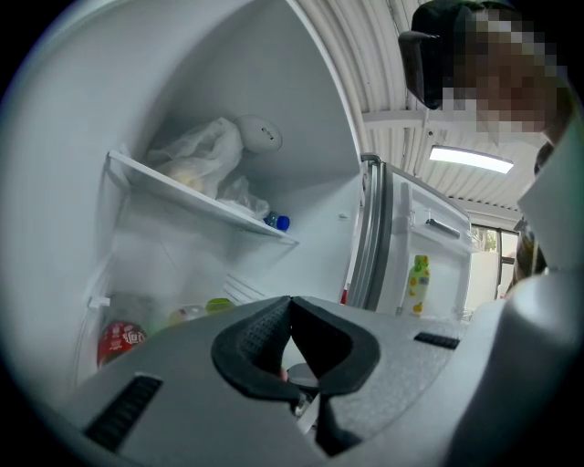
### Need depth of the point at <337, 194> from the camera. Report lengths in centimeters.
37.1 cm.

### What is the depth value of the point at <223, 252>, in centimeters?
Estimated at 49.4 cm.

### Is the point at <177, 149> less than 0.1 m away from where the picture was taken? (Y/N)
N

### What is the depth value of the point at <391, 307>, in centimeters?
It's roughly 25.1 cm from the lens.

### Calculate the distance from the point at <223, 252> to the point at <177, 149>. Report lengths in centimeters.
37.8 cm or so.

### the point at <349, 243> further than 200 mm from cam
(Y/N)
Y

